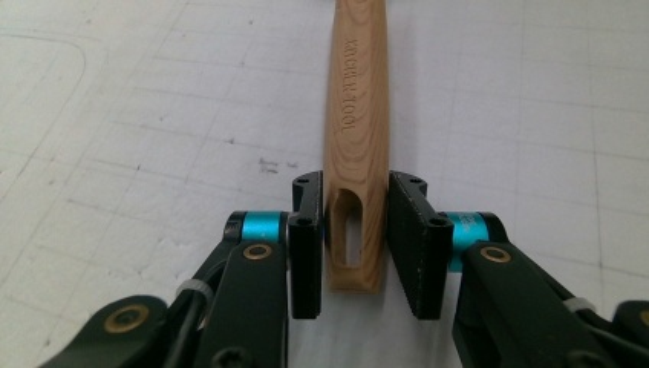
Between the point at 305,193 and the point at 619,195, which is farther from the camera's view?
the point at 619,195

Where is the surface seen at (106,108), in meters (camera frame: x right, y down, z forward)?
(-0.104, -0.036, 0.157)

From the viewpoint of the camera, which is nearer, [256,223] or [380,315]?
[256,223]

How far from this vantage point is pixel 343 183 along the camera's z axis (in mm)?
91

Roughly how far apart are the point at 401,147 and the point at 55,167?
15.0 centimetres

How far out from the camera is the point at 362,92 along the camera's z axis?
10.1 centimetres

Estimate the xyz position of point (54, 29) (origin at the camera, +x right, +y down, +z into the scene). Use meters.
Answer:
(-0.155, -0.088, 0.189)

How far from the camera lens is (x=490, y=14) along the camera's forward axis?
0.483ft

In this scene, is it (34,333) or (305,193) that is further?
(34,333)

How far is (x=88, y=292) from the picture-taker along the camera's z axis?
0.119 metres

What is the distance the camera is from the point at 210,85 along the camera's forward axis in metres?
0.153

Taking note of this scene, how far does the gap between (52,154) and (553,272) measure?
0.203 m

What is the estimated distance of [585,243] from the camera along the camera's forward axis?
10.3cm

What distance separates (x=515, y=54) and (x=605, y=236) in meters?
0.078

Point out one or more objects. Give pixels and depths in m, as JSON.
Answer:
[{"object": "handle", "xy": [355, 115], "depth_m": 0.098}]

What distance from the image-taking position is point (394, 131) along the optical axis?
12.9 cm

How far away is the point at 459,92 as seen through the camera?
0.132 m

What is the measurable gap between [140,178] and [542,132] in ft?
0.516
